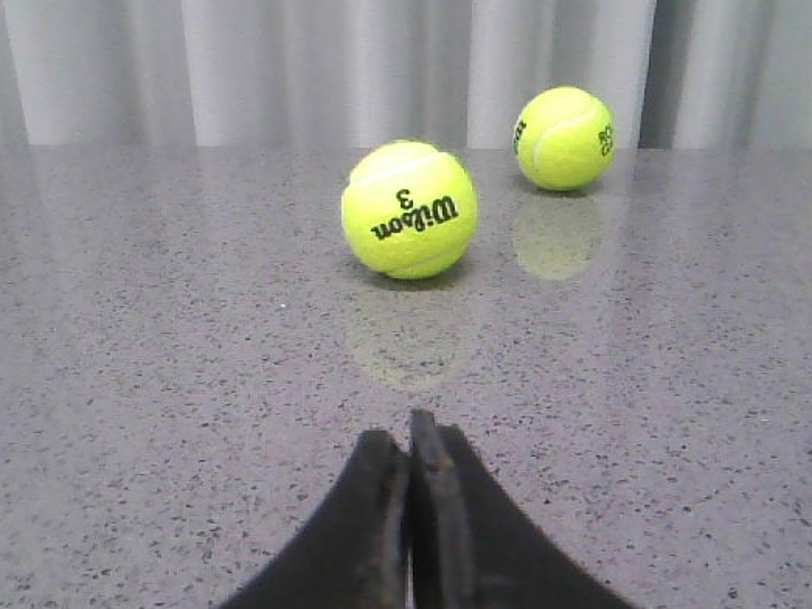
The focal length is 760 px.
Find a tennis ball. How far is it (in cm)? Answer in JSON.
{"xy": [410, 199], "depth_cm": 35.8}
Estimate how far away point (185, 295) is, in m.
0.377
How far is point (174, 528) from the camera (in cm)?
22.5
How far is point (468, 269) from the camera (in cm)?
40.2
